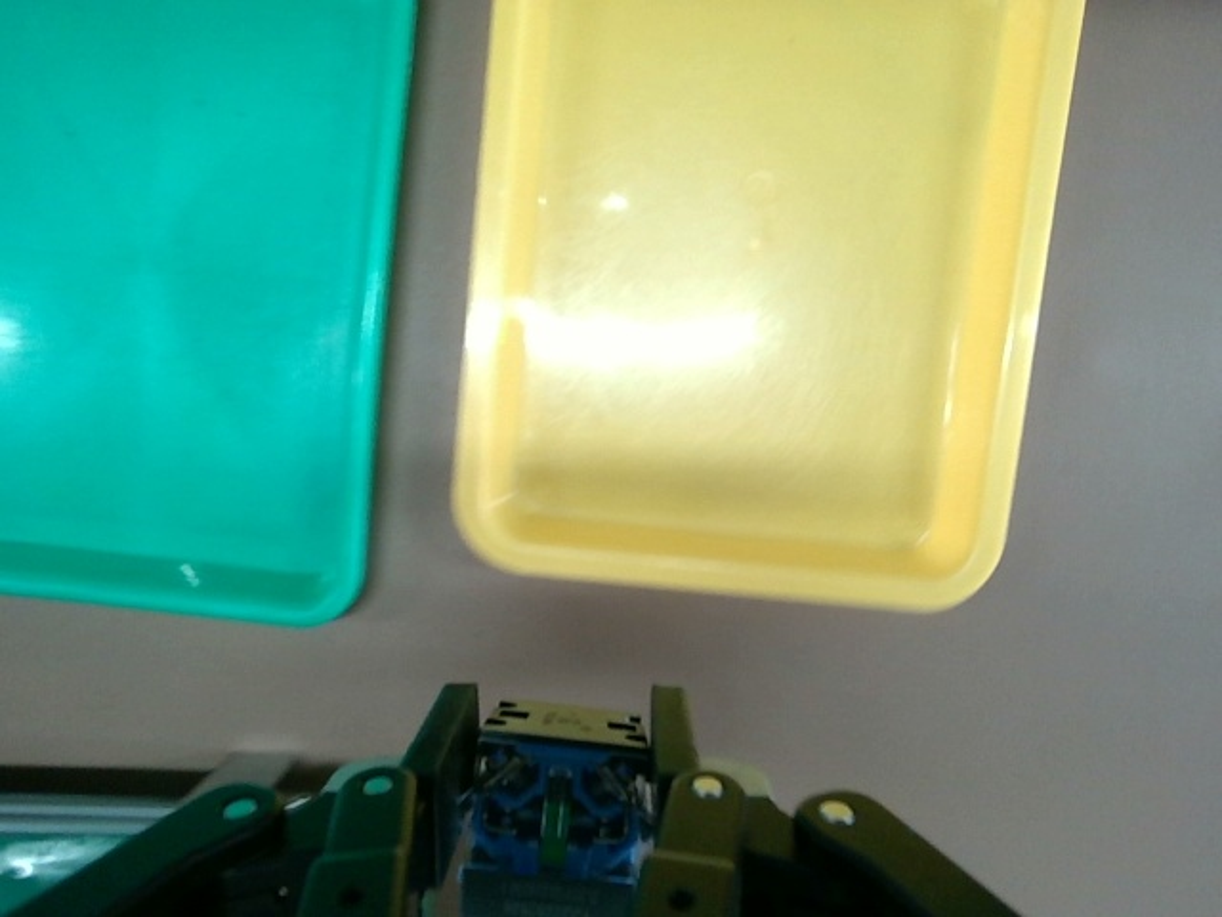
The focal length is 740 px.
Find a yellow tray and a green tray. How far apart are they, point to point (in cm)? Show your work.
Yellow tray: pixel (766, 214), depth ≈ 36.5 cm
Green tray: pixel (201, 151), depth ≈ 36.0 cm
Difference across the image ≈ 28.0 cm
Depth difference = 36.5 - 36.0 = 0.5 cm
Straight-line distance = √(difference across the image² + depth difference²) = √(28.0² + 0.5²) = 28.0 cm
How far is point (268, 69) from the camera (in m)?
0.357
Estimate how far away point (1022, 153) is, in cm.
34.1
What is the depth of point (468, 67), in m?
0.359
